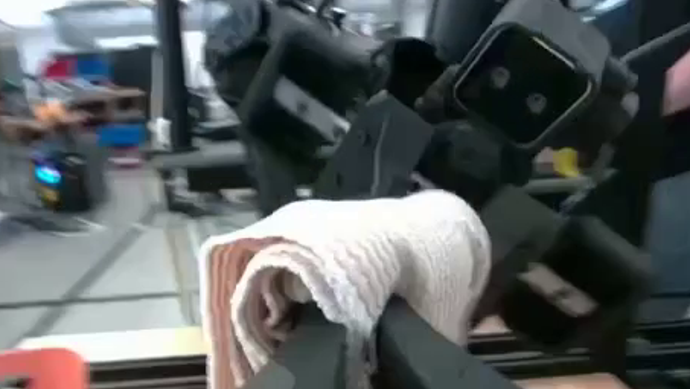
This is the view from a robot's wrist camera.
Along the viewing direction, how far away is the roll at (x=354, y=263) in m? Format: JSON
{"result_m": 0.094}
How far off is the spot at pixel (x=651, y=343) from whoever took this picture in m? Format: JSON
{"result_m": 0.589}
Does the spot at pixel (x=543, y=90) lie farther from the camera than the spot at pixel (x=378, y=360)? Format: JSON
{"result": true}
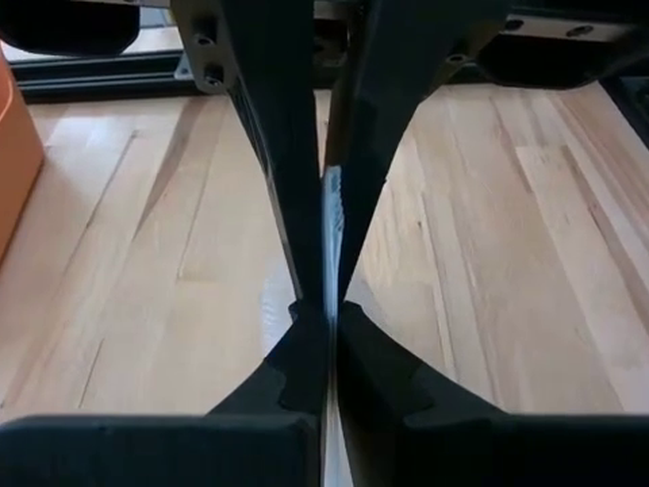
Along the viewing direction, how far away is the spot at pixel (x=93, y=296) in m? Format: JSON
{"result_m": 0.311}
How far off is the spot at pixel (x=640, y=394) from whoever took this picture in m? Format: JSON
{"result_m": 0.261}
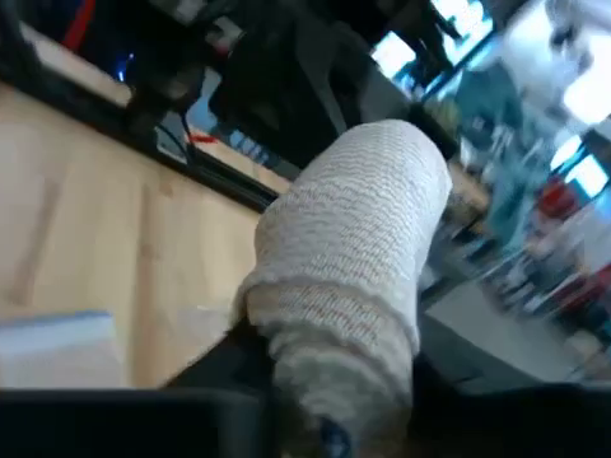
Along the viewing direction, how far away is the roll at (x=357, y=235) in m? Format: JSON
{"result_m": 0.083}
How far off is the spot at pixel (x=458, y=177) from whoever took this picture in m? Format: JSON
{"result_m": 1.455}
